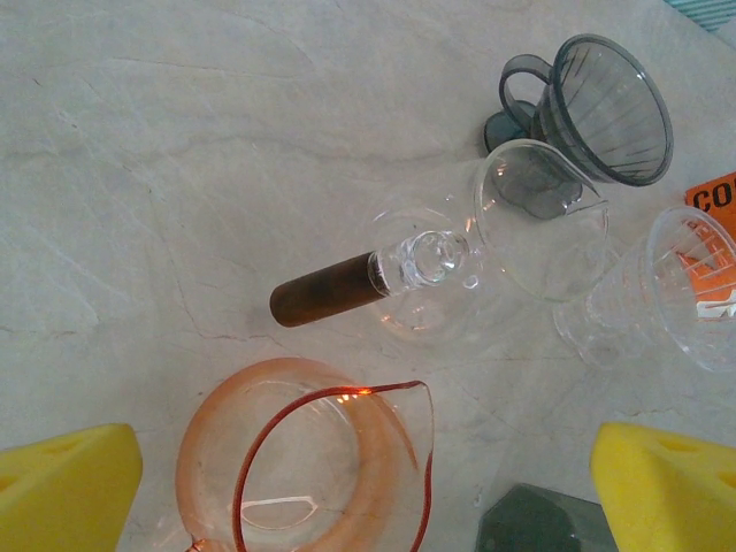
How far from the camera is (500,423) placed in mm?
294

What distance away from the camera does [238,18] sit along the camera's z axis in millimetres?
283

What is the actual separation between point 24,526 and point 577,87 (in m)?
0.364

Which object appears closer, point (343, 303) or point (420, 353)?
point (343, 303)

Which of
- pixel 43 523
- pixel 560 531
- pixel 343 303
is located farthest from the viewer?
pixel 560 531

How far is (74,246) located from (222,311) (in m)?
0.077

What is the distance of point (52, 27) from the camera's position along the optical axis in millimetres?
236

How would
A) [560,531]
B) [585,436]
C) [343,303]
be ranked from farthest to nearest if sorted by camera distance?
1. [585,436]
2. [560,531]
3. [343,303]

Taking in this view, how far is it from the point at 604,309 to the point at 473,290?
128mm

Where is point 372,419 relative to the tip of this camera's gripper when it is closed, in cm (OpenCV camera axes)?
(0.5, 4.6, 16.6)

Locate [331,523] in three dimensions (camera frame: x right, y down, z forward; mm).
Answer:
(-16, 130, 237)

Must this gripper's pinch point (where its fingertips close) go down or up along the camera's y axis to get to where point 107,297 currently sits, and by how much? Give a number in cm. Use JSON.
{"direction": "up", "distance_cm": 2.6}

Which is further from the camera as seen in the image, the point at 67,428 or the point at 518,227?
the point at 518,227

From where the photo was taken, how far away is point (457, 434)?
279mm

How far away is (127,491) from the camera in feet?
0.293

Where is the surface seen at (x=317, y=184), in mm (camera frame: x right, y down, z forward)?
(-27, -57, 279)

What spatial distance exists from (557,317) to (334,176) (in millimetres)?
194

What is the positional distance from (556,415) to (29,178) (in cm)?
34.4

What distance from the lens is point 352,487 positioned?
9.67 inches

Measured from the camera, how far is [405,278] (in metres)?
0.177

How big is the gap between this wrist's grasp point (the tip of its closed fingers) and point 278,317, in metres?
0.129

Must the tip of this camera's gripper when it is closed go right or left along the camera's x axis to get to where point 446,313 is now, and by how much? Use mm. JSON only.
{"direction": "right", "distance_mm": 55}

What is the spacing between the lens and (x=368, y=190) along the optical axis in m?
0.293

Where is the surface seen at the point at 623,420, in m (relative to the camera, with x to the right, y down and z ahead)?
(0.199, 0.108, 0.339)

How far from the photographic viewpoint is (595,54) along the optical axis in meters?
0.300

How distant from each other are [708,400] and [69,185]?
0.497 m
